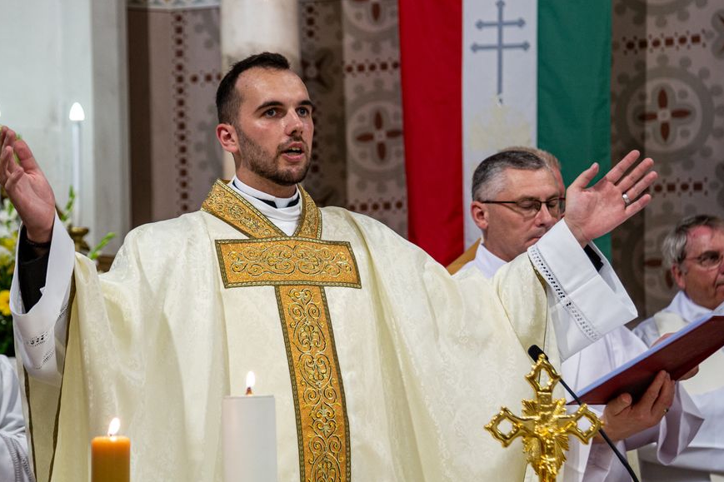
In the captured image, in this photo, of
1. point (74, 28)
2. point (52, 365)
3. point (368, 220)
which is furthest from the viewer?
point (74, 28)

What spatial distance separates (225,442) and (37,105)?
4.97m

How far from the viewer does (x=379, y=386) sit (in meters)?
3.75

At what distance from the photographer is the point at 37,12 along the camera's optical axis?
23.5 feet

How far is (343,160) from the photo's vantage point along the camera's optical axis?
26.9ft

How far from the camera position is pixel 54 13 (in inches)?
283

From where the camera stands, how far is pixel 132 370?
347 centimetres

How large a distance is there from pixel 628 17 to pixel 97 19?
3.06m

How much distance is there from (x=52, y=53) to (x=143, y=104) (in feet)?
3.68

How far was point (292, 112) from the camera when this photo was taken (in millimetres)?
3952

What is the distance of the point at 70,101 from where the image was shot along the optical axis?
7119 millimetres

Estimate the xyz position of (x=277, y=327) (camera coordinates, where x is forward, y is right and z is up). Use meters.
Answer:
(3.77, -0.23, -0.24)

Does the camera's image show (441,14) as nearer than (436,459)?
No

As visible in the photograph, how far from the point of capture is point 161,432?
3.49 m

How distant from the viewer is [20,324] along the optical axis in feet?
10.8

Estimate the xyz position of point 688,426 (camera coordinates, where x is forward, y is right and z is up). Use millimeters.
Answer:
(4592, 1086, -618)

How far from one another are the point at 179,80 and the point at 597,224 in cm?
505

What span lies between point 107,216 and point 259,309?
11.7 ft

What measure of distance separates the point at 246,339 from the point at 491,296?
0.70 metres

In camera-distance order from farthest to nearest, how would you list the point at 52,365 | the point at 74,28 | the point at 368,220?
the point at 74,28 → the point at 368,220 → the point at 52,365

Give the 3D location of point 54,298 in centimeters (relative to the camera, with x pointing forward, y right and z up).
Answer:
(328, -74, -14)

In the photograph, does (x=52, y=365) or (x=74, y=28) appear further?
(x=74, y=28)

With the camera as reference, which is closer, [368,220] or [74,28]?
[368,220]
